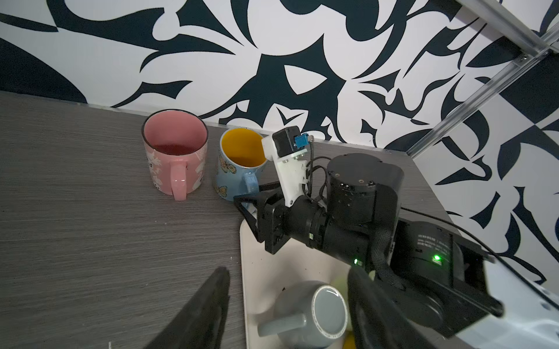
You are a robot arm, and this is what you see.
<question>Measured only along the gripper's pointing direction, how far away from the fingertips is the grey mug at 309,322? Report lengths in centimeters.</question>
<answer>6.7</answer>
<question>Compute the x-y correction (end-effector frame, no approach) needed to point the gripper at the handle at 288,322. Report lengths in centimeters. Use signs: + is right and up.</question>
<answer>(+0.4, -18.3)</answer>
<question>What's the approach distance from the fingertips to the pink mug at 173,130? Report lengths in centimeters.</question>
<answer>25.2</answer>
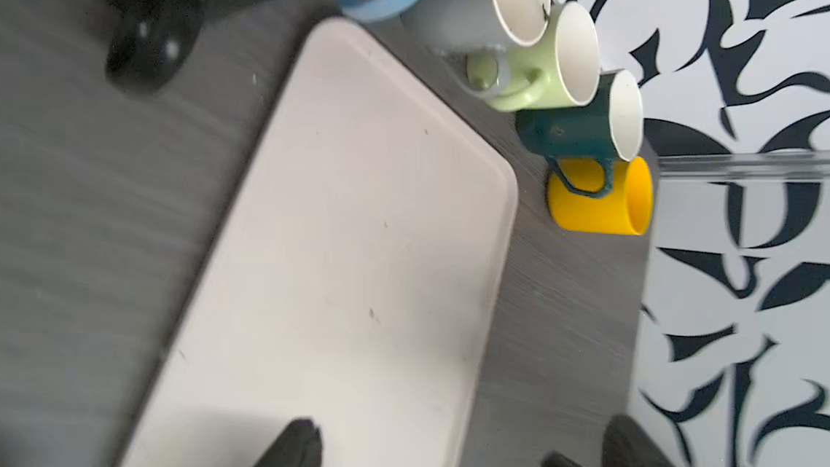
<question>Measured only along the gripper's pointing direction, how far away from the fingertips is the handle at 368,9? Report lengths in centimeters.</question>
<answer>24.6</answer>
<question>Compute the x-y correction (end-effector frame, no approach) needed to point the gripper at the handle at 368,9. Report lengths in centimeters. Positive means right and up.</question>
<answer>(-5.1, +3.5)</answer>
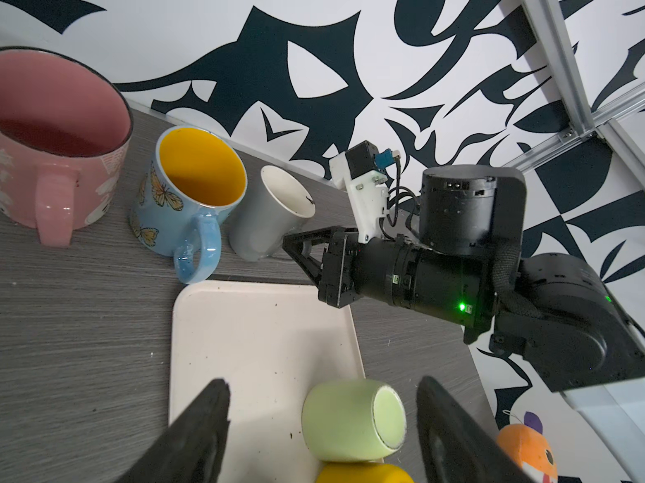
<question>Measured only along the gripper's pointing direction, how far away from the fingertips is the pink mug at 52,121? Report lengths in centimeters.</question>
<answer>18.6</answer>
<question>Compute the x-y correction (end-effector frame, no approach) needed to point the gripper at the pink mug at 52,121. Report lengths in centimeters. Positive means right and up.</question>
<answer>(-22.2, +6.5)</answer>
